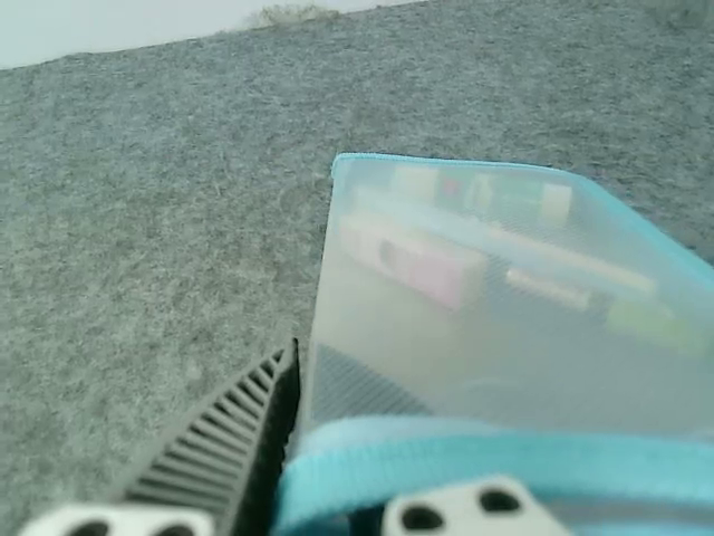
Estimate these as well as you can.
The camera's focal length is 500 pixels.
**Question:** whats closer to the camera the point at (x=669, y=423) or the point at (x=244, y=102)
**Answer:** point at (x=669, y=423)

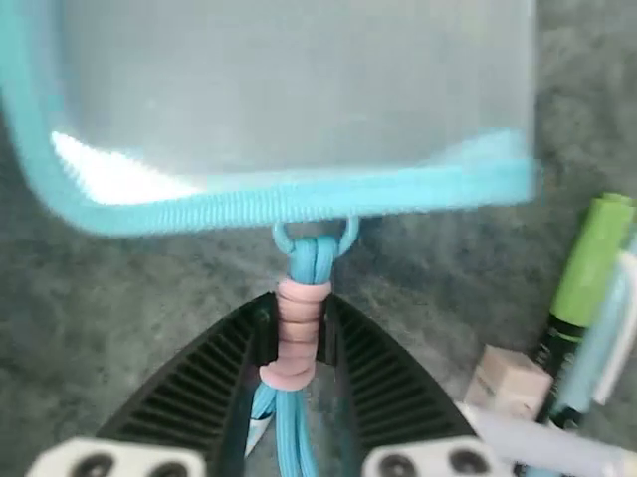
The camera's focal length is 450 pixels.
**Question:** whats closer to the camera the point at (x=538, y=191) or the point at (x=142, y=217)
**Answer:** point at (x=142, y=217)

